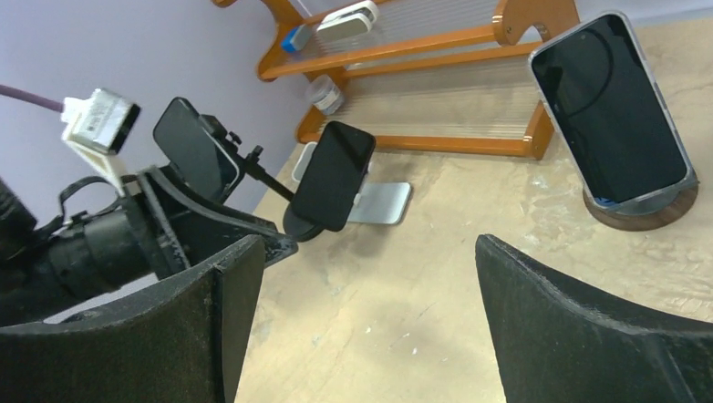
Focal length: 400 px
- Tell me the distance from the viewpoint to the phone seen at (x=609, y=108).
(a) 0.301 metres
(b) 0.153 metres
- (a) 0.301 metres
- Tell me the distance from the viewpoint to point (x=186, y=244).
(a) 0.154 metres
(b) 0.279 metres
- (b) 0.279 metres
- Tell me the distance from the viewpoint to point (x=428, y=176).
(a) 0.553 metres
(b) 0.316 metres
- (a) 0.553 metres
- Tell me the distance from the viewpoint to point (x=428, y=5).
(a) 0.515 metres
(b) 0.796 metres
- (a) 0.515 metres
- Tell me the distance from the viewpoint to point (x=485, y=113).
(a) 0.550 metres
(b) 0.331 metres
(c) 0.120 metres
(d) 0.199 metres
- (a) 0.550 metres
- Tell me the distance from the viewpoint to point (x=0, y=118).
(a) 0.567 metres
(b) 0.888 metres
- (a) 0.567 metres
